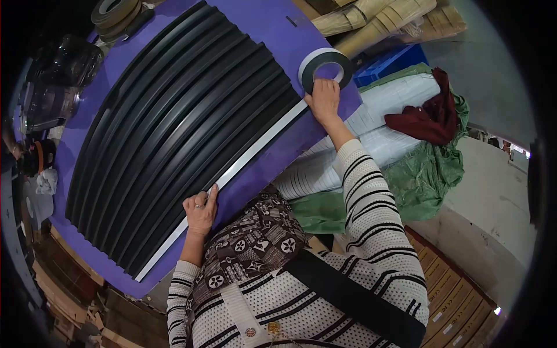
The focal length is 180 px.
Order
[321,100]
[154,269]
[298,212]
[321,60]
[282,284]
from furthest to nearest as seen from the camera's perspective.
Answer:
[298,212]
[154,269]
[321,100]
[321,60]
[282,284]

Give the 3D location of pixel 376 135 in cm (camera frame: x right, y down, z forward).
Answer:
(47.8, -21.6, 67.2)

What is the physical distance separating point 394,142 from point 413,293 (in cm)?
71.1

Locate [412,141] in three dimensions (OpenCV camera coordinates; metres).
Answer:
(0.628, -0.184, 0.580)

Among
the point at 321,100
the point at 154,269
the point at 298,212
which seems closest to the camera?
the point at 321,100

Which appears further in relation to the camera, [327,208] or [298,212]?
[298,212]

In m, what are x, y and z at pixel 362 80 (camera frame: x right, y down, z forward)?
(0.555, -0.618, 0.832)

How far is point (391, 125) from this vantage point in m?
0.577

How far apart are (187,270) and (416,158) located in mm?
892

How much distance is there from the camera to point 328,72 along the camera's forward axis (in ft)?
1.189

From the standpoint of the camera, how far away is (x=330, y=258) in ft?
0.719

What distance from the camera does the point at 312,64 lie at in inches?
12.02

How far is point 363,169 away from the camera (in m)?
0.299

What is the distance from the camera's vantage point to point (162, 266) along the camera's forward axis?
0.467 meters

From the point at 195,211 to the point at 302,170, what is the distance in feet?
2.110

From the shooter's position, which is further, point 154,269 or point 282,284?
point 154,269

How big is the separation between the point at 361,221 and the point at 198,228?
0.364 meters

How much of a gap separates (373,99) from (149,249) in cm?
96.2

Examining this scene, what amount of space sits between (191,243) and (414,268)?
43.5 centimetres

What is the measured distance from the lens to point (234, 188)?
45.3 cm

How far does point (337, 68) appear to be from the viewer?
13.78 inches

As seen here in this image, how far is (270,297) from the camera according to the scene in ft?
0.612

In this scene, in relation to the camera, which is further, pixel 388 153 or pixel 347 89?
pixel 388 153
